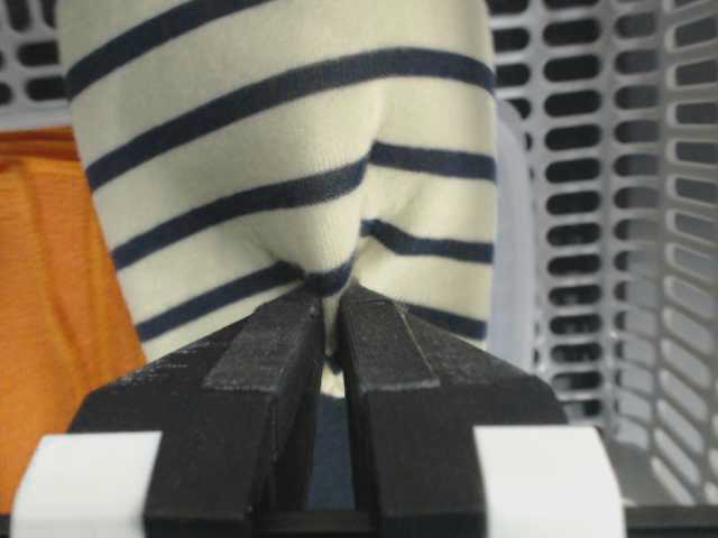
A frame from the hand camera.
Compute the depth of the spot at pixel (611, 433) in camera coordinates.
0.349 m
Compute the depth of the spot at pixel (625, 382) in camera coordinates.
0.344 m
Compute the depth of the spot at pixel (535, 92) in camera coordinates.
0.305 m
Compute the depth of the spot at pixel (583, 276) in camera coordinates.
0.330 m
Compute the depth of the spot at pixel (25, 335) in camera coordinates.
0.228 m
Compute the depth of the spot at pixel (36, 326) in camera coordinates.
0.228 m
